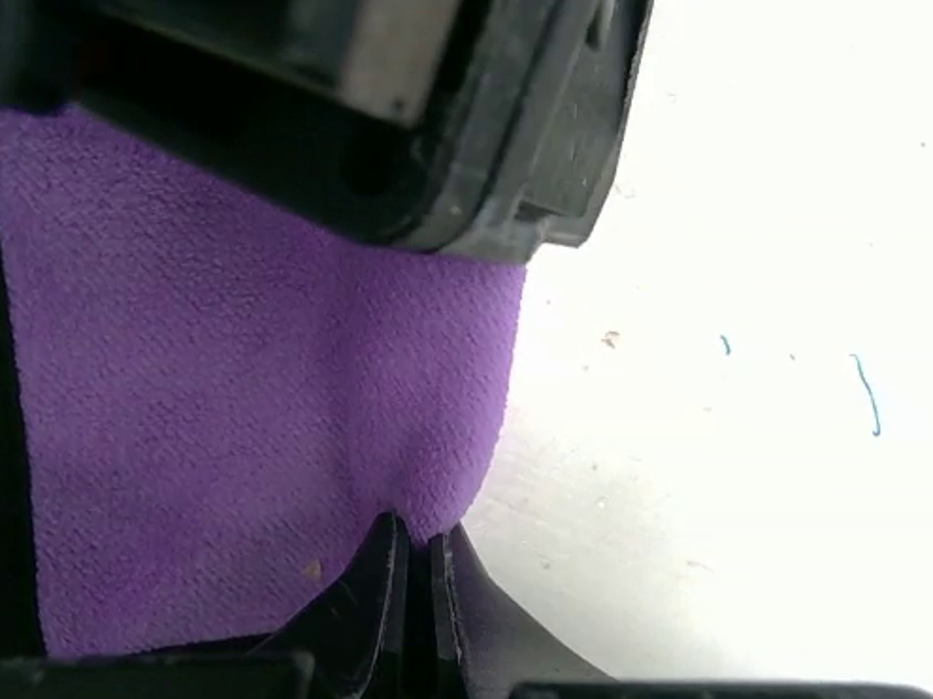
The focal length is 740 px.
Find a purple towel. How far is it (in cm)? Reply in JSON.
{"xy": [251, 383], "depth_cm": 14.9}
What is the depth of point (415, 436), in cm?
13.6
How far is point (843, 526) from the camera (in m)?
0.201
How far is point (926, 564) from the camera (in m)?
0.207
